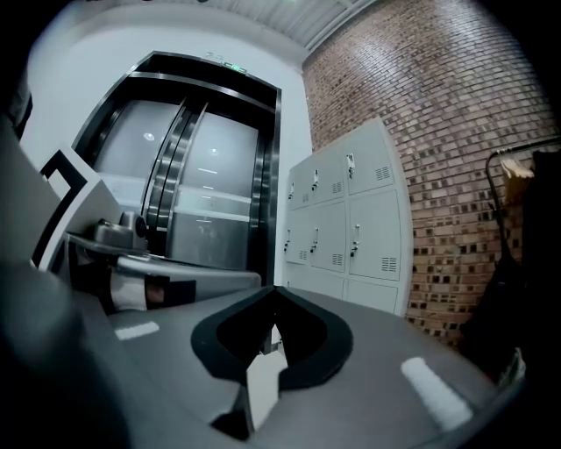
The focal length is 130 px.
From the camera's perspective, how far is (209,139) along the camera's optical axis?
111.3 centimetres

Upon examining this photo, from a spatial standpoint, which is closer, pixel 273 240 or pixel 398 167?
pixel 398 167

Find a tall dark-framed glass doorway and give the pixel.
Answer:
(202, 174)

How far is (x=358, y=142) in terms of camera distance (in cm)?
68.4

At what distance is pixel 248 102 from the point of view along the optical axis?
1162 mm

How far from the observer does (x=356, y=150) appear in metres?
0.696

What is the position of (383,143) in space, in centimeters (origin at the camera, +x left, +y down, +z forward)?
(-56.4, -43.1, 55.0)

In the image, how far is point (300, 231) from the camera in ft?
3.405

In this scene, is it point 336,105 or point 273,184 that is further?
point 336,105

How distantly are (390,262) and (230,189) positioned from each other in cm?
129.5

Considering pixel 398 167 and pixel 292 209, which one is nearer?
pixel 398 167

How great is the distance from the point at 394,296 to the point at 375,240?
28.0cm

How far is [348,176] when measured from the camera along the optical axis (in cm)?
73.8

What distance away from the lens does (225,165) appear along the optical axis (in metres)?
1.183

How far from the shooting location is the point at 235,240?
1.160m

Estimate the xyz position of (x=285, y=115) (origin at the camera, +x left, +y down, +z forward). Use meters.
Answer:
(-0.069, -1.394, 1.449)

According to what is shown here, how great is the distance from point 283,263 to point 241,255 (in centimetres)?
39.1

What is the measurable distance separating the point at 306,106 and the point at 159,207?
2.471m
